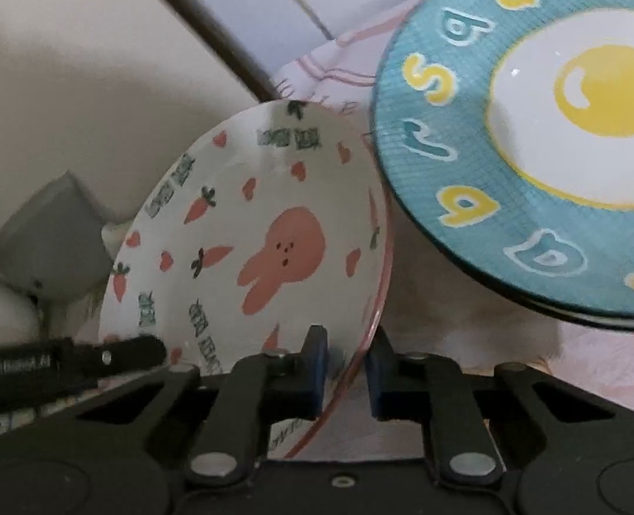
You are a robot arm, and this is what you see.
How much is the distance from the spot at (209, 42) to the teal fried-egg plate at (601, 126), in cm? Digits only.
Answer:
21.0
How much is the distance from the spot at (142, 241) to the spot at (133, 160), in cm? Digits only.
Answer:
7.1
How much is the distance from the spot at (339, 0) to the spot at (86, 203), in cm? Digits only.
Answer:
23.8
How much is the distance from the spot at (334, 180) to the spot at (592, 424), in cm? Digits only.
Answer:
14.3
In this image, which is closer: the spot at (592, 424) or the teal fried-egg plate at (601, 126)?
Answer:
spot at (592, 424)
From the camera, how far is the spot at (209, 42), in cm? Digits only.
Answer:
23.0
